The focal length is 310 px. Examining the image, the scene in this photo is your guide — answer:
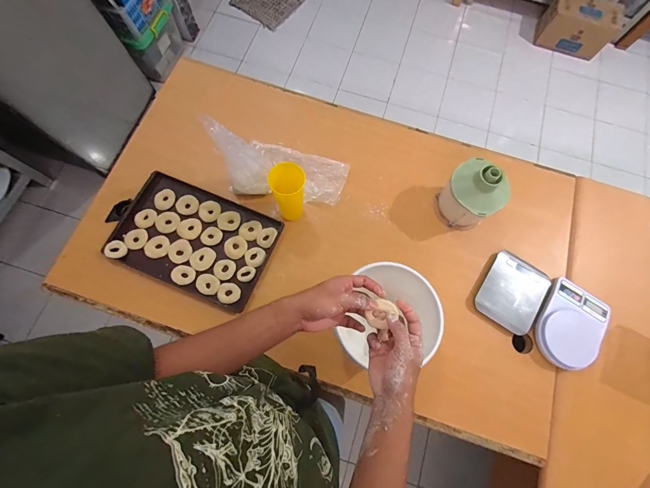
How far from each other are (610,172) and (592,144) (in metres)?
0.183

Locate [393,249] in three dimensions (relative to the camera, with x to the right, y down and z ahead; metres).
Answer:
(0.177, 0.015, 0.785)

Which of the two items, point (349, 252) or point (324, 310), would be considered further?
point (349, 252)

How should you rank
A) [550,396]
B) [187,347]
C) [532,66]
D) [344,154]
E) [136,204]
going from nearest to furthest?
1. [187,347]
2. [550,396]
3. [136,204]
4. [344,154]
5. [532,66]

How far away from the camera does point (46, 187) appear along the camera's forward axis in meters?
1.573

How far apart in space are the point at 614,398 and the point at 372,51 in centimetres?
190.7

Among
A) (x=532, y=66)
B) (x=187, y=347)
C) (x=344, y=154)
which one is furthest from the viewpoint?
(x=532, y=66)

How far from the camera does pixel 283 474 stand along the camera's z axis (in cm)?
32.2

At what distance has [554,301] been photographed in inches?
28.16

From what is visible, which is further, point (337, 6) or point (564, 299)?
point (337, 6)

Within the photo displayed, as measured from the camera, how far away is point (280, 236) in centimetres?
76.5

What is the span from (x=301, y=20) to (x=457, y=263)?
1807 mm

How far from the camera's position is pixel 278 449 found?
345 millimetres

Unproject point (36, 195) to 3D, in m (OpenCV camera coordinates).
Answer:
(-1.451, -0.247, 1.576)

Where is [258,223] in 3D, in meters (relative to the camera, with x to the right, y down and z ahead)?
(-0.167, -0.052, 0.777)

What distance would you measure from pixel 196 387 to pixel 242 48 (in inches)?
77.02

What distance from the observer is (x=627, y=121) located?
1.602 meters

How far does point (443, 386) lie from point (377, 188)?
1.720 feet

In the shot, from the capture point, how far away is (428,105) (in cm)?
171.9

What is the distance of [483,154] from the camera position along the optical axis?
849 millimetres

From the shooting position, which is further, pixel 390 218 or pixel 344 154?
pixel 344 154

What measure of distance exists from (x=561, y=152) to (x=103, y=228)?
6.799 ft

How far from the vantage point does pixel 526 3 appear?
1812mm
